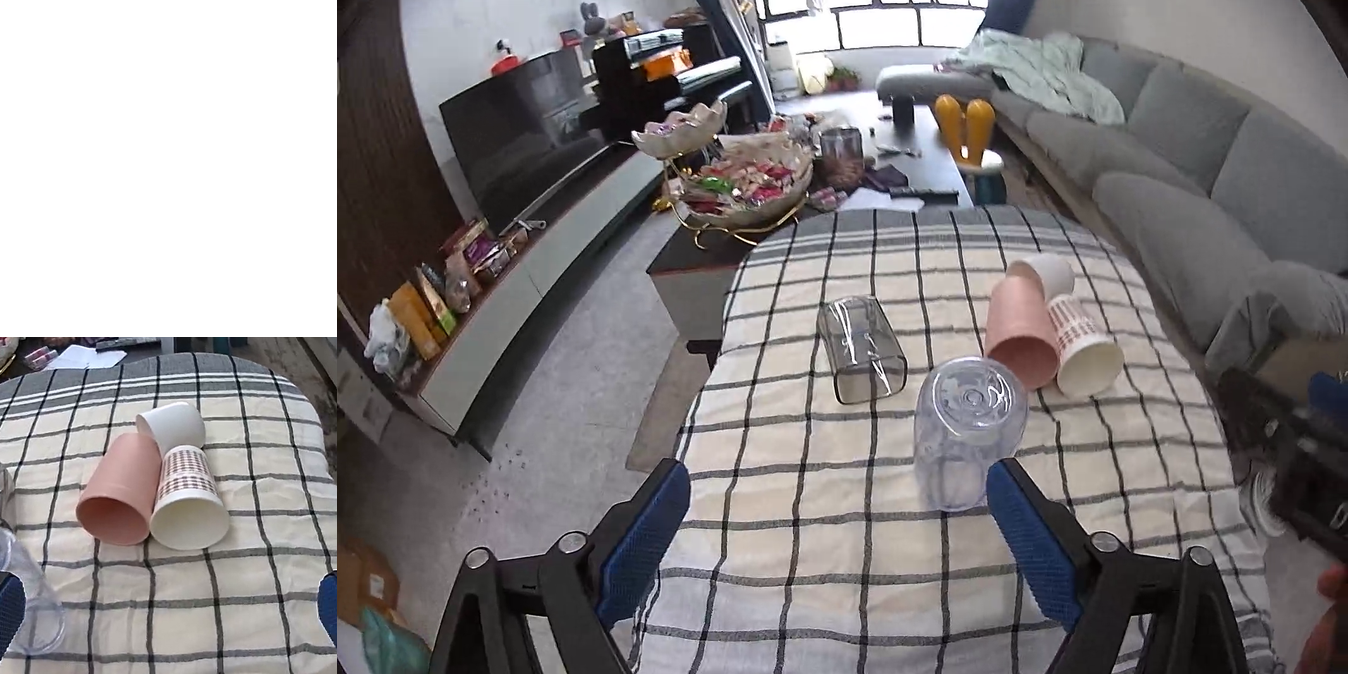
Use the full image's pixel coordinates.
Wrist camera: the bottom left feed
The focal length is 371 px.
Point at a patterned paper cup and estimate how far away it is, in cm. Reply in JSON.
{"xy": [190, 503], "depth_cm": 32.2}
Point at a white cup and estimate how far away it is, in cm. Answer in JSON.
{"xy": [172, 425], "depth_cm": 40.1}
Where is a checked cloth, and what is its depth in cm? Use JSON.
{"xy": [166, 659], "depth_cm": 28.3}
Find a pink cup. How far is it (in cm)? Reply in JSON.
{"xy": [121, 488], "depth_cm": 33.1}
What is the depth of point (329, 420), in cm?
121.4
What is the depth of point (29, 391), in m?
0.579
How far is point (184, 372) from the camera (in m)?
0.575
